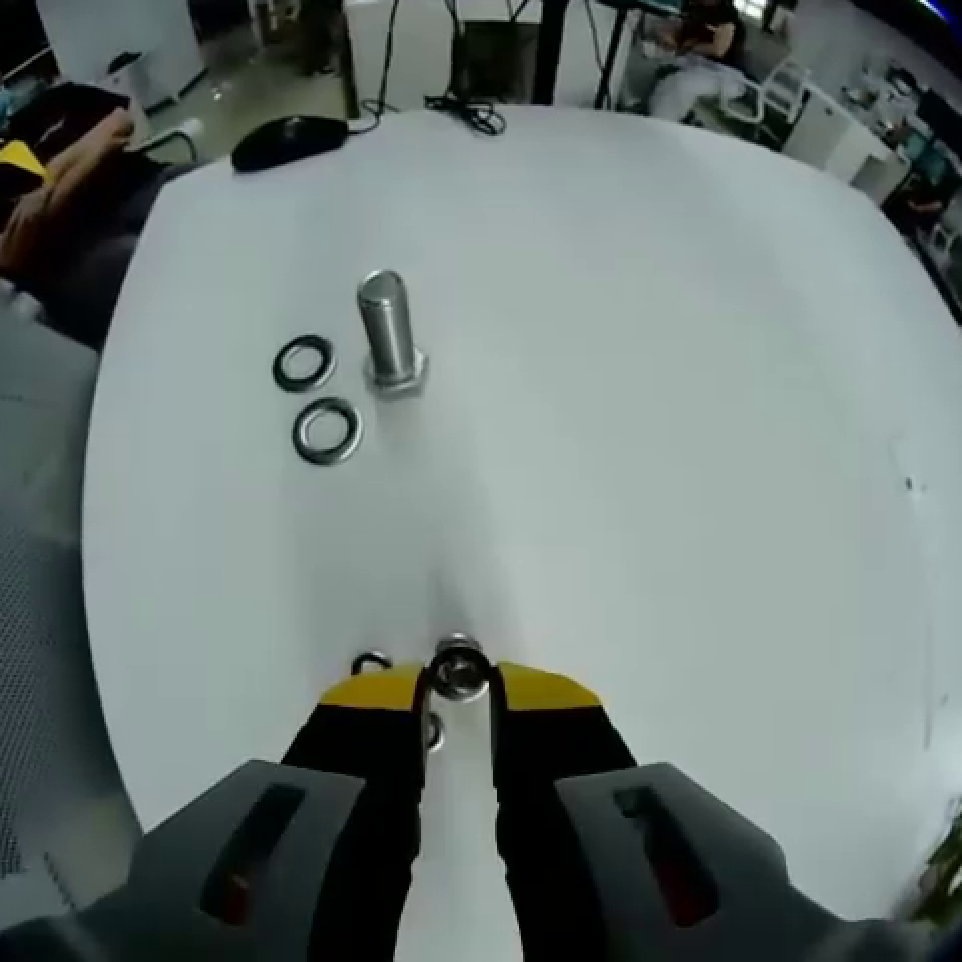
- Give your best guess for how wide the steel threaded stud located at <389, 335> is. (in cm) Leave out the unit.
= 2
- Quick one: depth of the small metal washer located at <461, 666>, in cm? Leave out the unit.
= 12
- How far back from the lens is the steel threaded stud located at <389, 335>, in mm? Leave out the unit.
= 168
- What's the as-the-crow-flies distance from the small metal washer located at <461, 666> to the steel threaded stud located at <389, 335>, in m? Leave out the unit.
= 0.13
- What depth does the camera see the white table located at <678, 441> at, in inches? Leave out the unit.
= 8
